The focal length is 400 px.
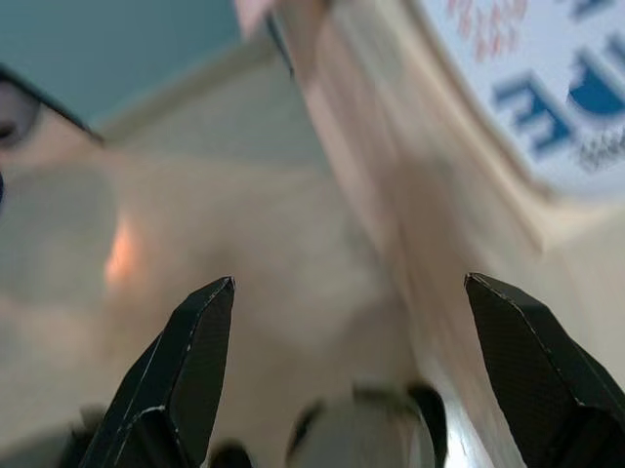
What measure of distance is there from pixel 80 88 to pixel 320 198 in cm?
52.8

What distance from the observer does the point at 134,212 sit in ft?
2.732

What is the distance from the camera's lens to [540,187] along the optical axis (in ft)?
0.506

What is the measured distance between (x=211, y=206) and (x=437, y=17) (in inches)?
26.69

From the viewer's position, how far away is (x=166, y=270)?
786mm

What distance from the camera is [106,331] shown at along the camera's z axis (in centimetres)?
77.7

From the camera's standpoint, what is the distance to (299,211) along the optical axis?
0.792 meters

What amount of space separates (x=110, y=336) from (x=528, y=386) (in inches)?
33.21

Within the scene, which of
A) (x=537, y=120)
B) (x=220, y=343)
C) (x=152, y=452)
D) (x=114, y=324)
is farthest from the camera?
(x=114, y=324)

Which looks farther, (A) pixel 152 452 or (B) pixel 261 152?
(B) pixel 261 152

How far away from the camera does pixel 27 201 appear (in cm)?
91.4

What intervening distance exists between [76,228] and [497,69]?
90.7 cm

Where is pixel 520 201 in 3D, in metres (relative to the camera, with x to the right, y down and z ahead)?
(0.086, -0.011, 0.162)

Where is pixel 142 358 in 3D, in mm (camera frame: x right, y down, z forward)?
(-32, 24, 74)

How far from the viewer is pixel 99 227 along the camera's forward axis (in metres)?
0.840

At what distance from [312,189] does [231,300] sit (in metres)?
0.693

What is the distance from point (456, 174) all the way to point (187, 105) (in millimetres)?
831

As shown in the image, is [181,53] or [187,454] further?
[181,53]

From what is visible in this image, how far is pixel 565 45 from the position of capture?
16.7 centimetres

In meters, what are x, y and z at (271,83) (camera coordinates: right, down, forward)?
(-0.089, -0.317, 0.859)

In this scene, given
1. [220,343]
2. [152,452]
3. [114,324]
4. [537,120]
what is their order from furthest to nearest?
[114,324] > [537,120] > [220,343] > [152,452]

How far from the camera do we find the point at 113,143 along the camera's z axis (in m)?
0.910

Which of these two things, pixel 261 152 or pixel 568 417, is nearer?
pixel 568 417
